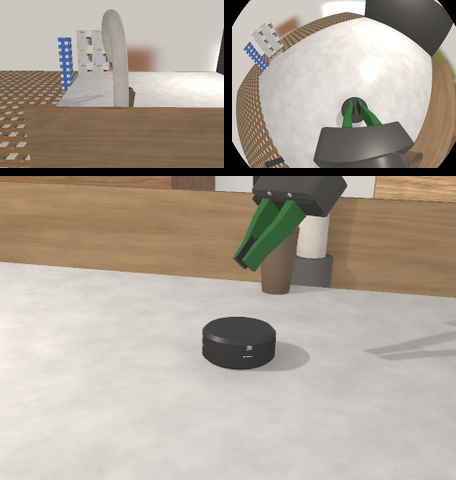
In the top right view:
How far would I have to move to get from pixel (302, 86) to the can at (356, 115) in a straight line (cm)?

Approximately 25.4 centimeters.

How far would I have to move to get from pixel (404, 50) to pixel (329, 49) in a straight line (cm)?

Approximately 53.7 centimeters.

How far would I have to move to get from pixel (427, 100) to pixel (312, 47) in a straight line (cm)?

Approximately 76.1 centimeters.

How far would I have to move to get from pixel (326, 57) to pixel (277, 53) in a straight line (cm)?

Approximately 165.6 centimeters.

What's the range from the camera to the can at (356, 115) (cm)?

Approximately 22.3 centimeters.

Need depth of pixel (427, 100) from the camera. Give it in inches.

Approximately 9.8 inches.

